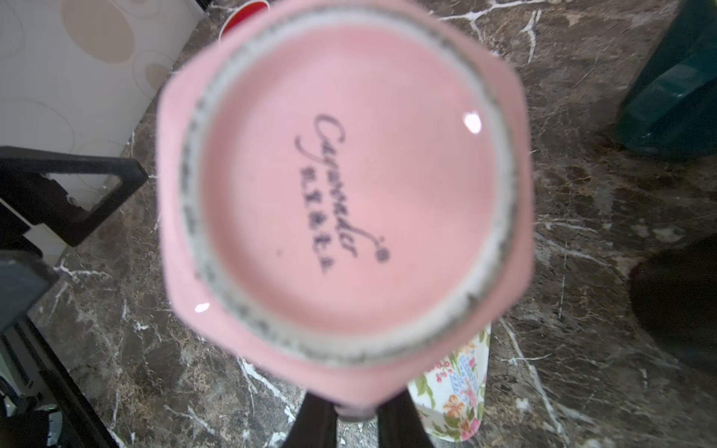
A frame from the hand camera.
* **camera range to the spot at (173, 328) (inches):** 12.8
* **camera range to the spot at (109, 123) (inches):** 21.1
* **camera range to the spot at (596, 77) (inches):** 9.4
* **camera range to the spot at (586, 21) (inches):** 10.3
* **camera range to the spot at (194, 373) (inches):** 11.5
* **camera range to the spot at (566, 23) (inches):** 10.5
